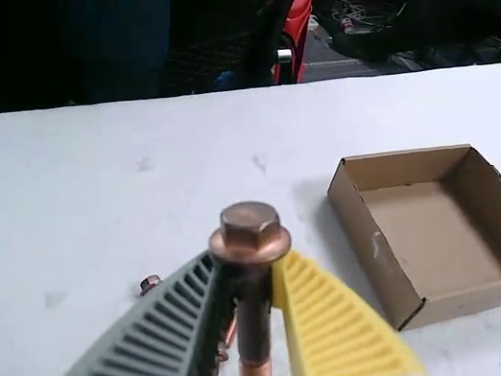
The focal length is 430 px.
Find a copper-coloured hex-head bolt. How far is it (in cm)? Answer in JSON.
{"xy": [250, 237], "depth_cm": 11.2}
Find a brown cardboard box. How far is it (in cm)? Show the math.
Pixel: (446, 243)
Edge pixels: (413, 151), (488, 308)
Size in the image = √((488 − 413)² + (308 − 151)²) = 174 px
Real size ≈ 15.3 cm
Distance = focal length × real size / size in the image = 430 × 15.3 / 174 = 37.8 cm
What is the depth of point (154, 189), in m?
0.397
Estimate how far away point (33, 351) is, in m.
0.289
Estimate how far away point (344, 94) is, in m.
0.553
